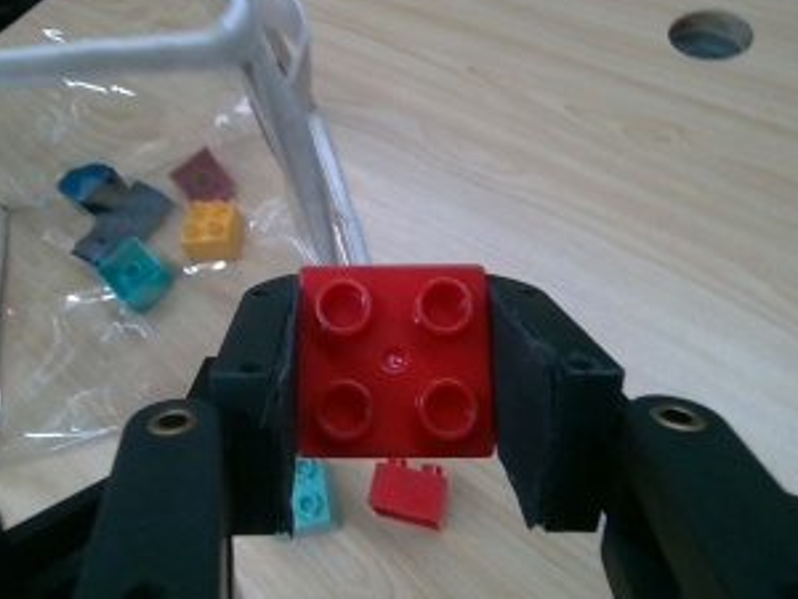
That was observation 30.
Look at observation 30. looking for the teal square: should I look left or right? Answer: left
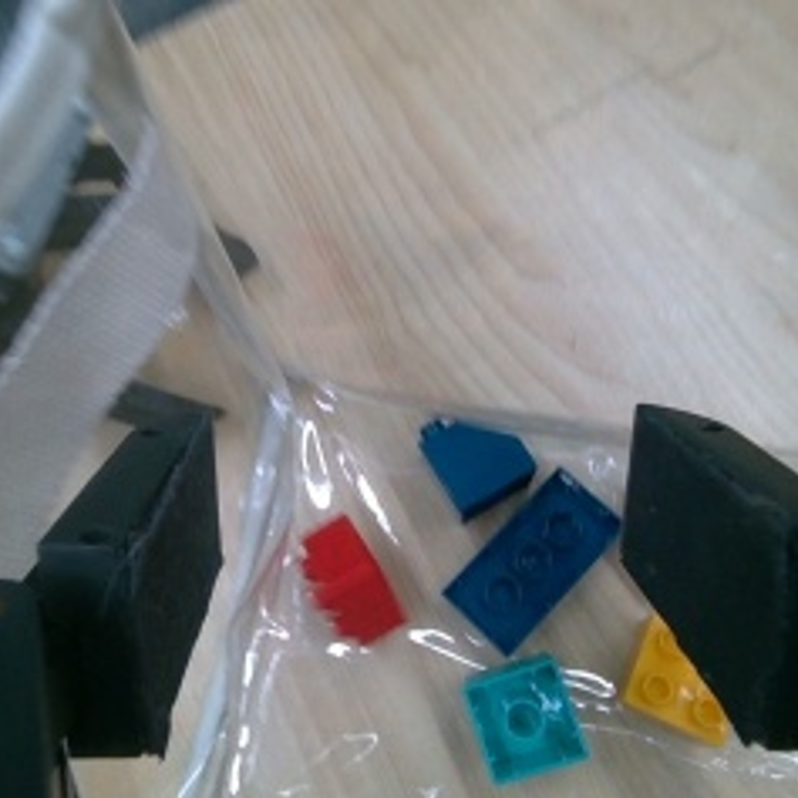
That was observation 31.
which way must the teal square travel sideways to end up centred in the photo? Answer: left
